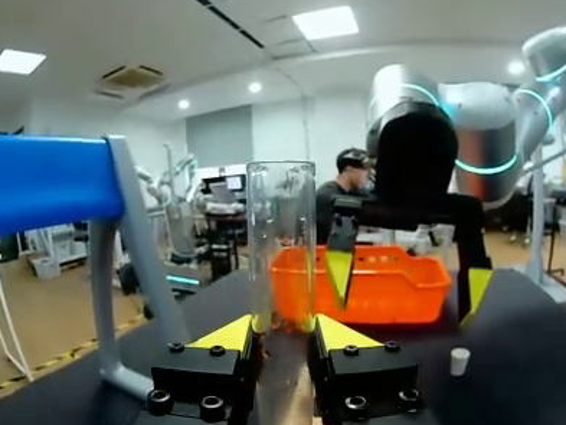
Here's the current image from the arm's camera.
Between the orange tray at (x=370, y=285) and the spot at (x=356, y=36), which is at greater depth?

The spot at (x=356, y=36).

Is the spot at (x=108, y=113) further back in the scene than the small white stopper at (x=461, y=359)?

Yes

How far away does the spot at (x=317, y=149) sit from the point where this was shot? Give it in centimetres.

532.2 centimetres, roughly.

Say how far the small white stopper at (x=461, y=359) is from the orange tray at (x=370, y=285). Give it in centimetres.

Somewhere around 17.1 centimetres.

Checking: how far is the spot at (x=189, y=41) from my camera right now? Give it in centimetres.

Looks like 288.0 centimetres.

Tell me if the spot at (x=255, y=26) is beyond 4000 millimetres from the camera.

No

